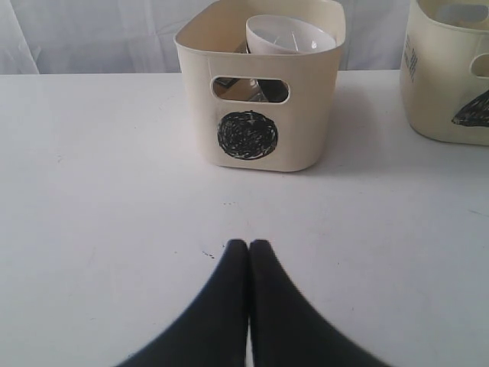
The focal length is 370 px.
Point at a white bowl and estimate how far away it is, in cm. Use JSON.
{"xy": [272, 34], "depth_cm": 48.0}
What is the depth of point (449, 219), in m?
0.370
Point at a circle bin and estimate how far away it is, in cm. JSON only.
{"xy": [258, 135], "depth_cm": 40.4}
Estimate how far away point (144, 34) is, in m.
0.725
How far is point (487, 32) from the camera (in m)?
0.383
